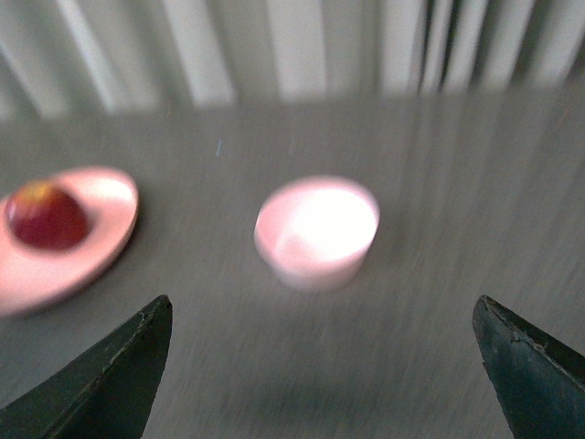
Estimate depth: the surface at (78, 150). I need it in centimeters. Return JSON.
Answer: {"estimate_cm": 60.8}
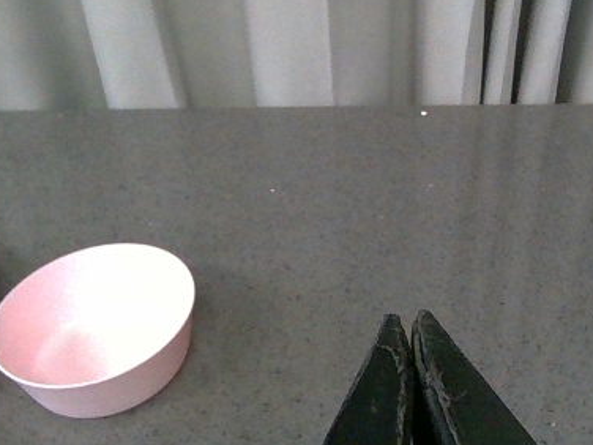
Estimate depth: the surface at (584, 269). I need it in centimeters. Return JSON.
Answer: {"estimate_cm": 46.1}
